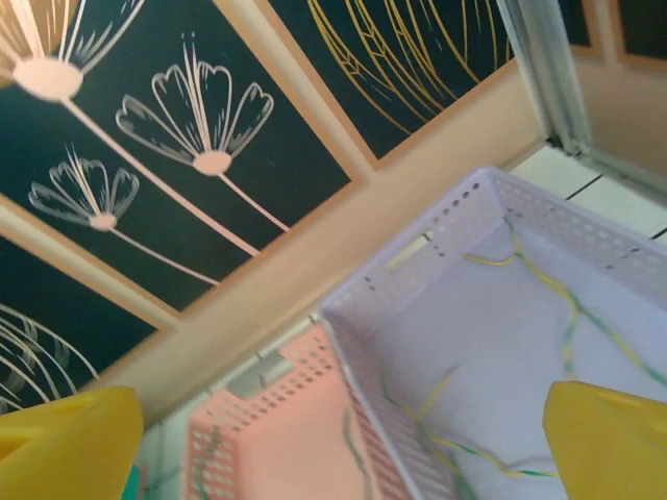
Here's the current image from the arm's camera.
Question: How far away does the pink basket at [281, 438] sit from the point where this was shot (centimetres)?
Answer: 48.9

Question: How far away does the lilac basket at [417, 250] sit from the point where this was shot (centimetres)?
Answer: 48.3

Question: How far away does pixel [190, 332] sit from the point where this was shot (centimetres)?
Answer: 61.3

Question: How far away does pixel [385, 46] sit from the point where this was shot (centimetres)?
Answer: 45.9

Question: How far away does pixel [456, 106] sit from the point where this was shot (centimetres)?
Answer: 52.0

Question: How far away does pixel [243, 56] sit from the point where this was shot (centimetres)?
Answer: 42.8

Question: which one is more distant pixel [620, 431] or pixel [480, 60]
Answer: pixel [480, 60]

